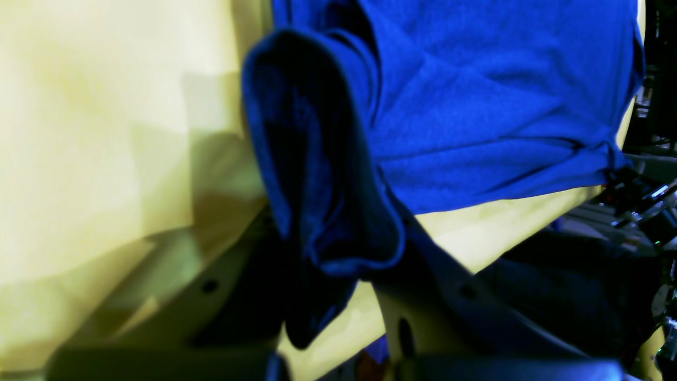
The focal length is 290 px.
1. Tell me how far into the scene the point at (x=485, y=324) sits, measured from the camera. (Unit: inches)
The range from the camera to the point at (x=485, y=324) is 2.1 in.
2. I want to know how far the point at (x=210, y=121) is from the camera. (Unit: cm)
Relative to the camera, the point at (x=210, y=121) sits at a depth of 9.6 cm.
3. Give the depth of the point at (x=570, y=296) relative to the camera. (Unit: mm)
The point at (x=570, y=296) lies at roughly 686 mm from the camera.
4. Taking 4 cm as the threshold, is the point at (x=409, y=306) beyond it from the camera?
yes
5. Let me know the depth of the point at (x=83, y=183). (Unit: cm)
The camera is separated from the point at (x=83, y=183) by 8.2 cm.
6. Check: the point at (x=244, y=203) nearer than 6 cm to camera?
no
